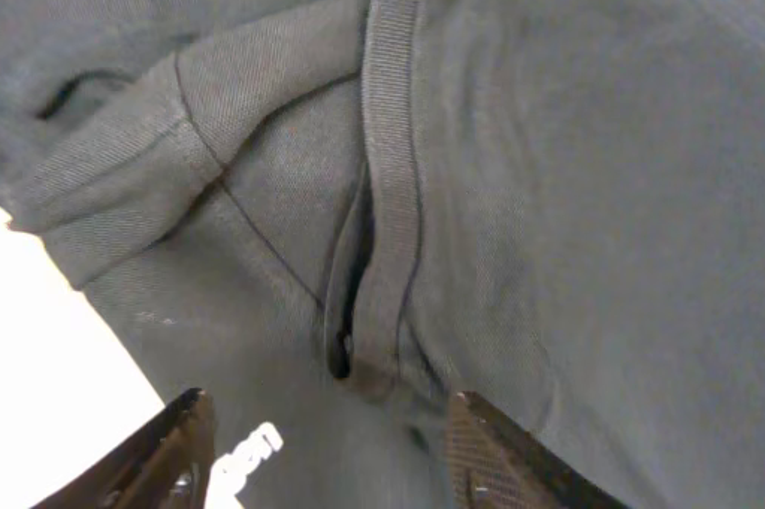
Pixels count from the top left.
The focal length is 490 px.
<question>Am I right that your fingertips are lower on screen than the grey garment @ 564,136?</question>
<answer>Yes.</answer>
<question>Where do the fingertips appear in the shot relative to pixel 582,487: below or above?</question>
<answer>The fingertips appear above pixel 582,487 in the shot.</answer>
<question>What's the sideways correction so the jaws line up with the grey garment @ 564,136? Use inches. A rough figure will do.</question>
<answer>About 3 inches right, I think.</answer>
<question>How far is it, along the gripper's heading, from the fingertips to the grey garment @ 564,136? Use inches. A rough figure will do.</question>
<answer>Roughly 4 inches ahead of the tips.</answer>
